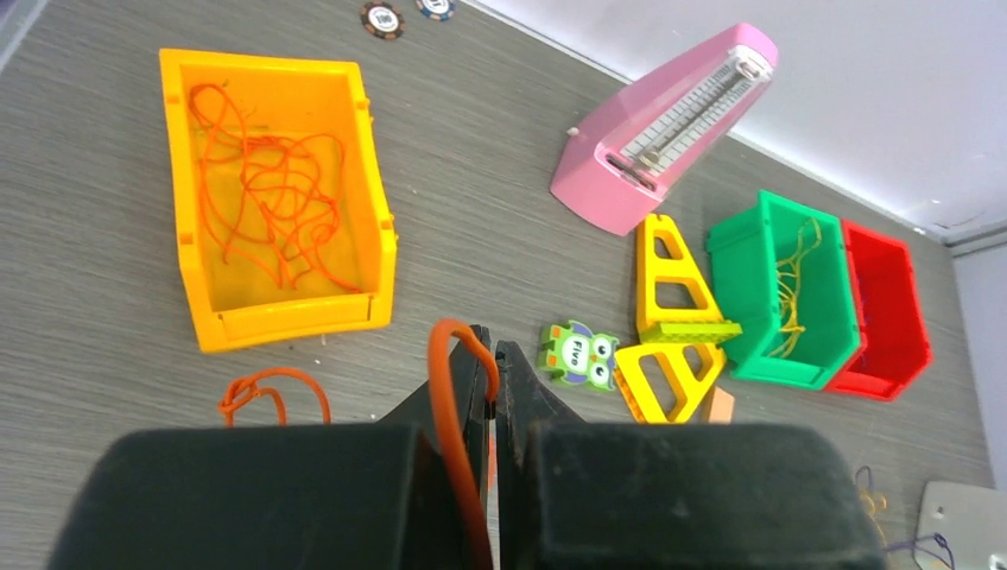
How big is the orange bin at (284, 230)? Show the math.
Real span ≈ 18.2 cm
Opposite edges: (269, 58), (295, 336)
Span in pixels = √((295 - 269)² + (336 - 58)²) = 279 px
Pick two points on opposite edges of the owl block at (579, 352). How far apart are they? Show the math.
Real span ≈ 5.2 cm
Opposite edges: (574, 385), (584, 325)
Span in pixels = √((584 - 574)² + (385 - 325)²) = 61 px
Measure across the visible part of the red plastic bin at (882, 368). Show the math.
Real span ≈ 18.2 cm
Opposite edges: (875, 398), (892, 239)
Span in pixels = √((892 - 875)² + (398 - 239)²) = 160 px
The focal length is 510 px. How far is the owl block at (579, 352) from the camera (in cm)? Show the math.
Distance from the camera = focal length × real span / span in pixels = 510 × 5.2 / 61 = 43.5 cm
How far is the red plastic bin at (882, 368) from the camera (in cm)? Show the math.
Distance from the camera = focal length × real span / span in pixels = 510 × 18.2 / 160 = 58.0 cm
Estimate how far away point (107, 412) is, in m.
0.309
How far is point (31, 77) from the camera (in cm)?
34.2
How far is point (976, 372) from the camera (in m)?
0.750
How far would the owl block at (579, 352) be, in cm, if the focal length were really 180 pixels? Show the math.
Distance from the camera = focal length × real span / span in pixels = 180 × 5.2 / 61 = 15.3 cm
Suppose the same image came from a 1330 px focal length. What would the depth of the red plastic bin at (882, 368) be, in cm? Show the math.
Distance from the camera = focal length × real span / span in pixels = 1330 × 18.2 / 160 = 151.3 cm
